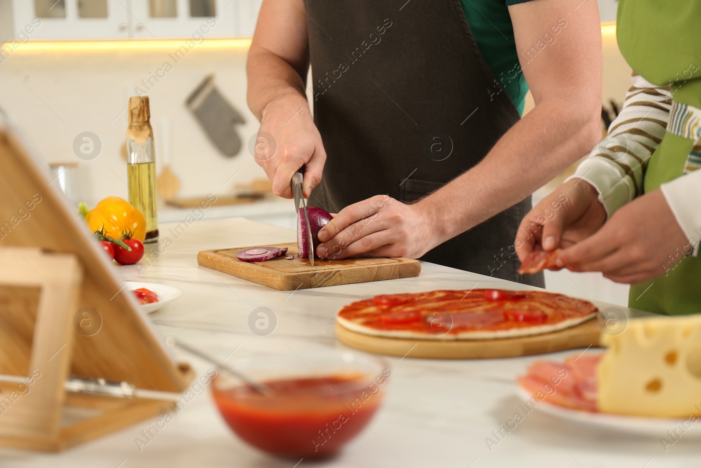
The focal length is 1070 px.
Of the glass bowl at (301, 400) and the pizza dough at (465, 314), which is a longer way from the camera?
The pizza dough
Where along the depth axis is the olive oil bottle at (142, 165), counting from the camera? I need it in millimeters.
1989 mm
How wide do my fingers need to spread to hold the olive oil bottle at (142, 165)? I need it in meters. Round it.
0.05 m
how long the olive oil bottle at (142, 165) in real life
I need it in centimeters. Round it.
27 cm
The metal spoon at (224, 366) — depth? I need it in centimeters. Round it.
95 cm
